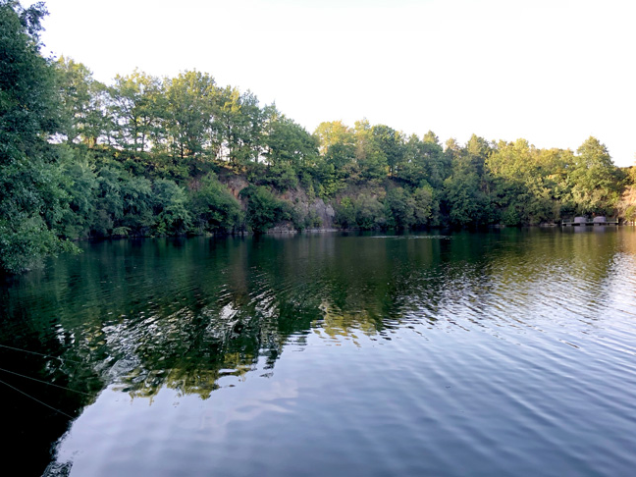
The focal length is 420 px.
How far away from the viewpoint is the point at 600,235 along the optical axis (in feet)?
224

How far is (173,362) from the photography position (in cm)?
1166

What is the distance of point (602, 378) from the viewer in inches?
421

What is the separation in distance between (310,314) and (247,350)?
505cm

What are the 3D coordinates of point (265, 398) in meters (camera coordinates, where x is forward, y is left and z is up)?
(9.51, 1.22, -3.68)

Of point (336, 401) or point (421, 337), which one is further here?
point (421, 337)

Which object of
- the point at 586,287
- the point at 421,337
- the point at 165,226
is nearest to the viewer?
the point at 421,337

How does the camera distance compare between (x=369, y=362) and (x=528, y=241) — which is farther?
(x=528, y=241)

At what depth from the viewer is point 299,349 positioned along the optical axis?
1305 centimetres

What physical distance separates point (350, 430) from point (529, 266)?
2749 cm

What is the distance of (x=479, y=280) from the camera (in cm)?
2550

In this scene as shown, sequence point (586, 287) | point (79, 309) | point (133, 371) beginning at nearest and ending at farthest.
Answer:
point (133, 371), point (79, 309), point (586, 287)

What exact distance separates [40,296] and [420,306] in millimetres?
18488

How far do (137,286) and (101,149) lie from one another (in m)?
58.2

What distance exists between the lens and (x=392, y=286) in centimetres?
2392

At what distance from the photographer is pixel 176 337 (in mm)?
13949

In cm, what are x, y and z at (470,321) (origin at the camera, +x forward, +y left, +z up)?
(1622, -582, -318)

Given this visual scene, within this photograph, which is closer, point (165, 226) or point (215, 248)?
point (215, 248)

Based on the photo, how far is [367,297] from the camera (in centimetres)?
2070

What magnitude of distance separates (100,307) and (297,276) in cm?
1246

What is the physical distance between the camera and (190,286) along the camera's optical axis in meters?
23.4

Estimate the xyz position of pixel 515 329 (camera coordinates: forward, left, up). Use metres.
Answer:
(15.09, -6.99, -3.22)

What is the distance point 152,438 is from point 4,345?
840 cm
